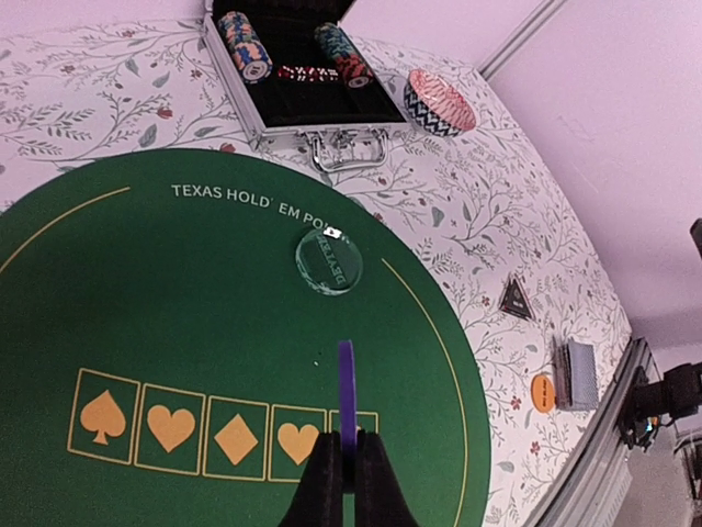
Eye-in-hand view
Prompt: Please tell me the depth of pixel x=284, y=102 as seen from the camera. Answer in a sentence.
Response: From the lens, pixel x=284, y=102 is about 0.364 m away.

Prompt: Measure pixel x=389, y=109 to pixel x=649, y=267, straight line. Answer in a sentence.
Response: Measured point to point, pixel x=389, y=109 and pixel x=649, y=267 are 0.655 m apart.

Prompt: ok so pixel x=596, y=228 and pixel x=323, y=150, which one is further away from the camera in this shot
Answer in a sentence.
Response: Of pixel x=596, y=228 and pixel x=323, y=150, the more distant from the viewpoint is pixel x=596, y=228.

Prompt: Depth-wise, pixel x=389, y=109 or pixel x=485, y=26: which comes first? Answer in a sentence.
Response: Pixel x=389, y=109 and pixel x=485, y=26 differ in depth, and the closer of them is pixel x=389, y=109.

